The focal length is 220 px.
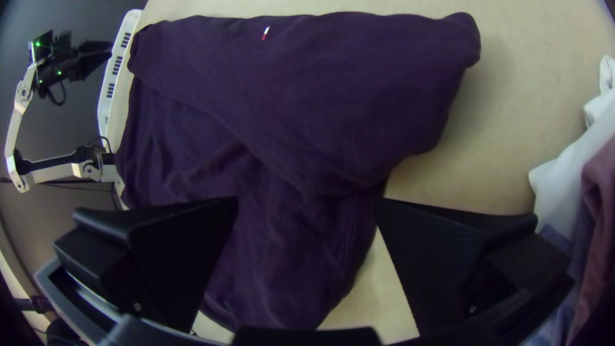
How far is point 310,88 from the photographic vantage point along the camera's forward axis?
0.355 ft

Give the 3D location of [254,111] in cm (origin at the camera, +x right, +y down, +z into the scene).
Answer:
(-3.2, -2.1, 13.0)

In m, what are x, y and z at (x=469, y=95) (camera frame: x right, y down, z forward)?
(0.106, -0.033, 0.112)

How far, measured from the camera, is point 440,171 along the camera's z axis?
12.2cm

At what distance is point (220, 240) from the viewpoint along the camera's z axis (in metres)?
0.085

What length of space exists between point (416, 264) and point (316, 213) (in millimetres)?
89

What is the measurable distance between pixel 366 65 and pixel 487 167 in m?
0.103

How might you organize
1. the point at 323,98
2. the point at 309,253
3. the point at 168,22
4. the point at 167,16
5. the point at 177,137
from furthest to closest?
the point at 167,16, the point at 168,22, the point at 177,137, the point at 309,253, the point at 323,98

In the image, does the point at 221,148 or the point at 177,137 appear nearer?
the point at 221,148

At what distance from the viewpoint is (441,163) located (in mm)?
122

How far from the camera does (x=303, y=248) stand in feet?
0.469

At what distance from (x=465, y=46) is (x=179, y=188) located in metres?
0.278

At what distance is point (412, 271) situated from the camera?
0.224ft

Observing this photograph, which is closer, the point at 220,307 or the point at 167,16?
the point at 220,307

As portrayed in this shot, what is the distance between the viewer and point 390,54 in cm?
8.8

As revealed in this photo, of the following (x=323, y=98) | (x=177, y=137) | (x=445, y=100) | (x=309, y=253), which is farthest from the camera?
(x=177, y=137)

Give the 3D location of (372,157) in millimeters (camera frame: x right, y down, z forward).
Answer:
(29, 5, 96)

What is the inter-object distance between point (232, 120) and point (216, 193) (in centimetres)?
9.0

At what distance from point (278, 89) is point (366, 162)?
0.062 m

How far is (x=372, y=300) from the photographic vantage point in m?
0.136

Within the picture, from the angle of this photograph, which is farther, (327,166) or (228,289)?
(228,289)

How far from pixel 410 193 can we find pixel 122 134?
2.064 feet

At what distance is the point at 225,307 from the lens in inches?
6.67
